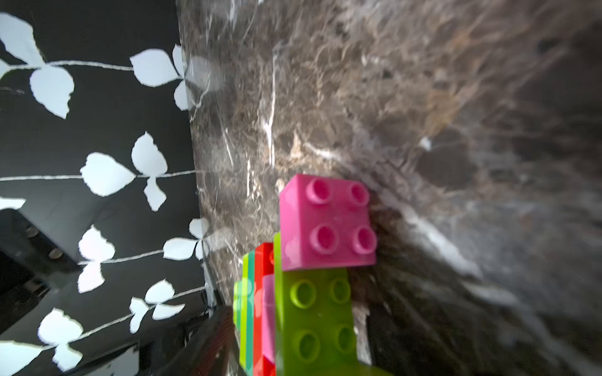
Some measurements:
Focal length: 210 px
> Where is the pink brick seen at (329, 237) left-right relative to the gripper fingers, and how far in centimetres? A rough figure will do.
1 centimeter right
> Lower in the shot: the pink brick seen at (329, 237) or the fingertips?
the fingertips
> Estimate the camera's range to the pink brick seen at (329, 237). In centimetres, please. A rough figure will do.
about 7 centimeters
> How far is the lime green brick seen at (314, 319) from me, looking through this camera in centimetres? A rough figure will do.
about 8 centimeters
